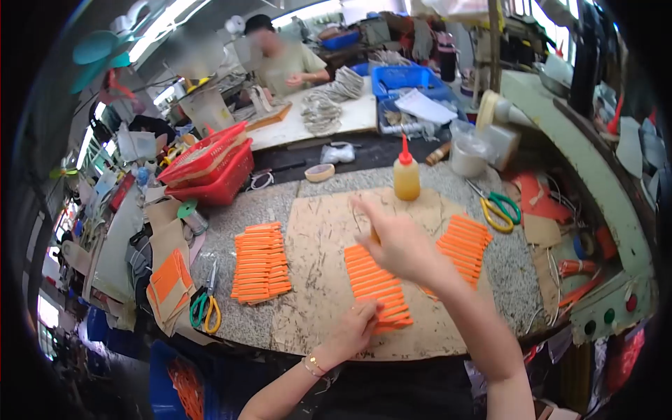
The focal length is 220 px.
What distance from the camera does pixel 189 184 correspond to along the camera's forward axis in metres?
0.612

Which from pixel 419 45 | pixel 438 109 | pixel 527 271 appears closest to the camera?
pixel 527 271

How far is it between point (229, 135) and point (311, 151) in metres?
0.300

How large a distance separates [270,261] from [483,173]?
0.607 meters

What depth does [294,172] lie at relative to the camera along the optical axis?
29.28 inches

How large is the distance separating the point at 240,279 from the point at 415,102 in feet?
2.692

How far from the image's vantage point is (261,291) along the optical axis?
44.7 cm

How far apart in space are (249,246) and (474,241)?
1.758ft

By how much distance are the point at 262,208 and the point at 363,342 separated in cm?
49.1

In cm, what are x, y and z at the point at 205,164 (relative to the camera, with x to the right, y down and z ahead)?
(-41.7, -15.5, 55.7)

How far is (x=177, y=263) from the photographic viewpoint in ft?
1.815

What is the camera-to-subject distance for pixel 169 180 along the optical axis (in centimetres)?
62.3

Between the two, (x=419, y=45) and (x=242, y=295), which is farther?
(x=419, y=45)

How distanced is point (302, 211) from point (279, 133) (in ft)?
1.292

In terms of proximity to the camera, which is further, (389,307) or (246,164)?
(246,164)

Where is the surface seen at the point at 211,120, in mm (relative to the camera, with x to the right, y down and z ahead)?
(-694, -503, 918)

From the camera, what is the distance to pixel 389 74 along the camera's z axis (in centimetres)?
120.5

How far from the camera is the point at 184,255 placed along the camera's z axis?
1.948 ft

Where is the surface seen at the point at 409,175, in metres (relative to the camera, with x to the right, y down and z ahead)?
(0.157, -0.090, 0.477)

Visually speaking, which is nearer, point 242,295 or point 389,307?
point 389,307

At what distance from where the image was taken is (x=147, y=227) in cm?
63.0

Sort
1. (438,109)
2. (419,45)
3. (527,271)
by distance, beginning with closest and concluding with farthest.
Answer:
(527,271) < (438,109) < (419,45)

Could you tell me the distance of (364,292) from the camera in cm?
41.5
